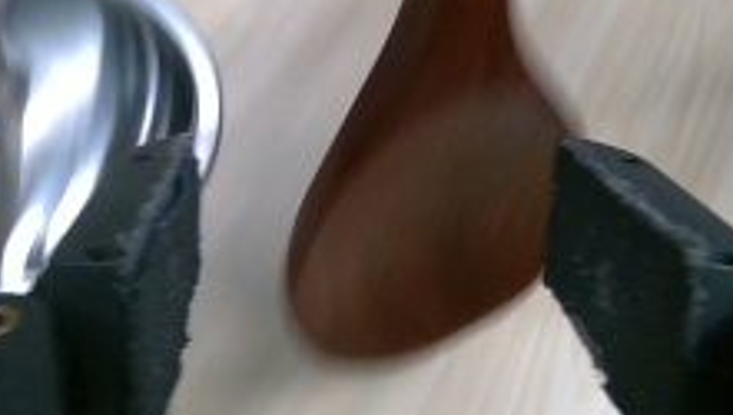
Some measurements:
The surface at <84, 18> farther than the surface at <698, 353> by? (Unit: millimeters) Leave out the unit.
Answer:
176
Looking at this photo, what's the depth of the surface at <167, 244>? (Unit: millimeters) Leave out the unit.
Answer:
83
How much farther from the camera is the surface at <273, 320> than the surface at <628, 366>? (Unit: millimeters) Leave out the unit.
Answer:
126
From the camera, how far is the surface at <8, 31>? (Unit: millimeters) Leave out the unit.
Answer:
242
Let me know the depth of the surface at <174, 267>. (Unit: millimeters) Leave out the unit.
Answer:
87
